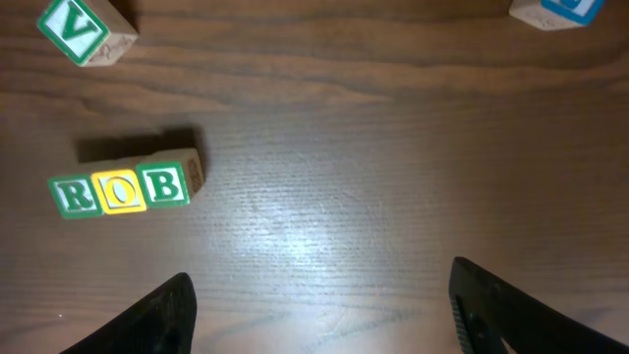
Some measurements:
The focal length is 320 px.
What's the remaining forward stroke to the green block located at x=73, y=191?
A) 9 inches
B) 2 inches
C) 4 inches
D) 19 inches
C) 4 inches

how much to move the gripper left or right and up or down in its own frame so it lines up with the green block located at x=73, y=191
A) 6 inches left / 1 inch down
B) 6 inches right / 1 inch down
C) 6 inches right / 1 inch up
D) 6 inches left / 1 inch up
A) 6 inches left / 1 inch down

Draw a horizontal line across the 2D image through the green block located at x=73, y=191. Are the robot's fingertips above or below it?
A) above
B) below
B) below

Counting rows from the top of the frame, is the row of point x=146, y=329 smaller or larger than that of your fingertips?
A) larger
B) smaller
A) larger

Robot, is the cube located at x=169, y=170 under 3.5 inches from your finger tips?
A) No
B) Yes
A) No

